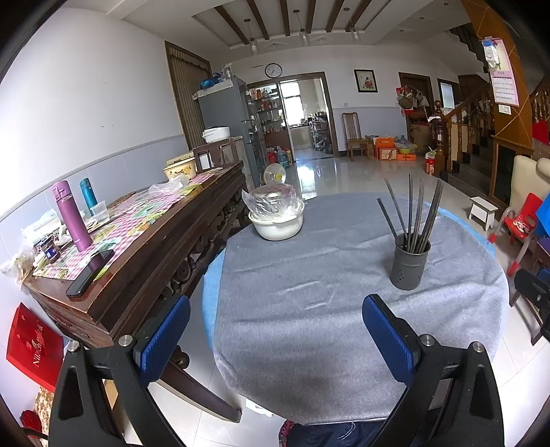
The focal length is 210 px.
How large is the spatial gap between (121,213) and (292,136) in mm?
4747

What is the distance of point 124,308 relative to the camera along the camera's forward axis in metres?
0.297

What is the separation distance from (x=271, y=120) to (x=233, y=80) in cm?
193.4

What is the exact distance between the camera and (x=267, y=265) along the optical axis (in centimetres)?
56.8

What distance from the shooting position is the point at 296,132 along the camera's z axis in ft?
15.176

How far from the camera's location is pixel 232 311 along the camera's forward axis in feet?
1.456

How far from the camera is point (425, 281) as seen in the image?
0.385 meters

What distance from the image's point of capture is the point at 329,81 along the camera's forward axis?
354.2cm

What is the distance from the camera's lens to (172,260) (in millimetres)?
467

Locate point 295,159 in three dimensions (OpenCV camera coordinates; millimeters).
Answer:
(476, -1772, 4641)

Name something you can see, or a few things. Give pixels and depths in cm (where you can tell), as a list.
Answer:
- dark wooden sideboard (144, 261): 37.0 cm
- clear plastic cup (100, 211)
- white bowl (279, 225): 62.6 cm
- purple flask (70, 215)
- grey tablecloth (309, 292): 45.3 cm
- black phone (90, 273)

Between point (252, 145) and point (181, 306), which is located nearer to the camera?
point (181, 306)

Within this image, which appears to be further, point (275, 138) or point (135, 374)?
point (275, 138)

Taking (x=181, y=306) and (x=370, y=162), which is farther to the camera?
(x=370, y=162)

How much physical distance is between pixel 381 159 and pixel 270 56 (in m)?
3.259

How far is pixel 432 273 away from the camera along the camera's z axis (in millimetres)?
396

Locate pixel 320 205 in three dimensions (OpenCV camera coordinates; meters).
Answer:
(0.190, -0.128, 0.844)

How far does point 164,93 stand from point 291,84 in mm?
3214
